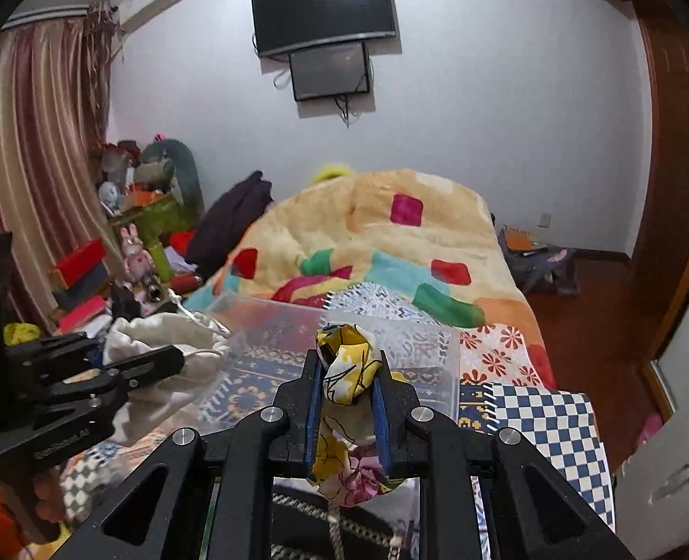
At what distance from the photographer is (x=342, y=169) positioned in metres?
1.511

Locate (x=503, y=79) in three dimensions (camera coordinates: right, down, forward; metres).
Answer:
(0.828, -1.052, 1.055)

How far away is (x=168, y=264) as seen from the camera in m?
1.003

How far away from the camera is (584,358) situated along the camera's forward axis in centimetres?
85.7

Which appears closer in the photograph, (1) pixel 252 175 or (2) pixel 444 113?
(1) pixel 252 175

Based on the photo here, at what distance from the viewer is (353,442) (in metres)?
0.098

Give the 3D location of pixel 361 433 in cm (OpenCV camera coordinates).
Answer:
(0.7, 5.9, 10.0)

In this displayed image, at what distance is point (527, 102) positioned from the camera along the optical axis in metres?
1.087

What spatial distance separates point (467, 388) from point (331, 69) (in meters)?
1.463

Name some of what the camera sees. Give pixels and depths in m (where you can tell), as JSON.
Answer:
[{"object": "yellow printed cloth", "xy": [351, 368], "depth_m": 0.101}, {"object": "white bag", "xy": [165, 340]}]

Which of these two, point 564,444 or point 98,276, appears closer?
point 564,444

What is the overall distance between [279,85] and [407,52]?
70.0cm

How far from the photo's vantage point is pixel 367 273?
52.9cm

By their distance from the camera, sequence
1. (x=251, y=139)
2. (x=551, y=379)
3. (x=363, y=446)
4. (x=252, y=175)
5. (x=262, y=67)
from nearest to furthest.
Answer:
1. (x=363, y=446)
2. (x=551, y=379)
3. (x=252, y=175)
4. (x=262, y=67)
5. (x=251, y=139)

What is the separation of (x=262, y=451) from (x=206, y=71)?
1.937 m

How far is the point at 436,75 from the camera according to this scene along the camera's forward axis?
1134 millimetres

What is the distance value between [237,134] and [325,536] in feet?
5.881

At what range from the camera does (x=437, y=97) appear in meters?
1.200
